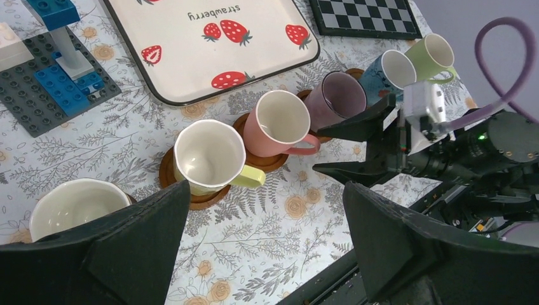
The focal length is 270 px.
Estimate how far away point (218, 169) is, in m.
0.404
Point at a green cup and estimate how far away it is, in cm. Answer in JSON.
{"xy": [431, 55], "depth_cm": 57.8}
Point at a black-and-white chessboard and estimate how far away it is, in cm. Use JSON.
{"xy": [356, 18], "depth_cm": 63.6}
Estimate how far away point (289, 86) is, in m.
0.537
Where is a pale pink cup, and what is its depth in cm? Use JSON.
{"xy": [278, 124], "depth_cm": 44.9}
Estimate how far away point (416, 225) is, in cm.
8.6
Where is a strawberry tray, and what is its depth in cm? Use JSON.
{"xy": [208, 46], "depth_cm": 49.4}
